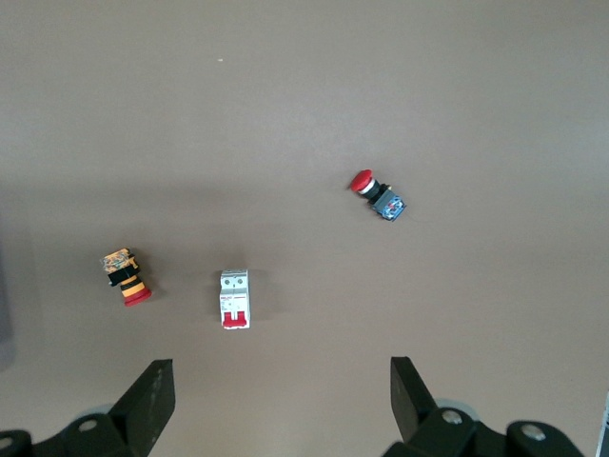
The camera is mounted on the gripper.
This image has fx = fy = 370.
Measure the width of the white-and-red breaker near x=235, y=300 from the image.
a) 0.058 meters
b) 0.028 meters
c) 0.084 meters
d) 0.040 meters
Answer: d
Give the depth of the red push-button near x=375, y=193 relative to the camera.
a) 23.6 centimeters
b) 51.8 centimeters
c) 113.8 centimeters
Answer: b
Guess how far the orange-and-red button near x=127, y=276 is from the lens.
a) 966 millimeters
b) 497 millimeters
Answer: b
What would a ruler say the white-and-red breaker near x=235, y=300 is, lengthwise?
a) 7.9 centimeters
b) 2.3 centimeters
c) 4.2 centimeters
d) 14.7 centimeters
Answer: a
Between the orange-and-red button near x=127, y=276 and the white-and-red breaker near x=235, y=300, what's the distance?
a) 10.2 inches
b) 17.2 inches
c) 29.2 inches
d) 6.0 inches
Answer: d
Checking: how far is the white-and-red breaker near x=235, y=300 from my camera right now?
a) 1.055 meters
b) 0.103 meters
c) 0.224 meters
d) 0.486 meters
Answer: d
